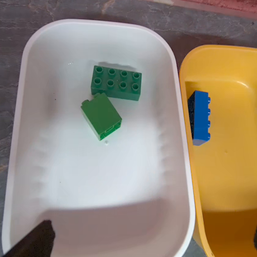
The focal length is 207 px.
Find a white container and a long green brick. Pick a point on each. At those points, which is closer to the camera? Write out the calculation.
White container: at (15, 128), depth ≈ 18.6 cm
Long green brick: at (116, 82), depth ≈ 26.8 cm
Comparison: 18.6 < 26.8
Closer: white container
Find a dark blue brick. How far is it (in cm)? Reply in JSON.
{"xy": [199, 117], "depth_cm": 26.6}
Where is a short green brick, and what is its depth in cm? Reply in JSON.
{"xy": [100, 115], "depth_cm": 23.7}
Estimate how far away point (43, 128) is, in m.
0.243
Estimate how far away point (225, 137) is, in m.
0.300
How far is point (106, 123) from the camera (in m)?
0.236
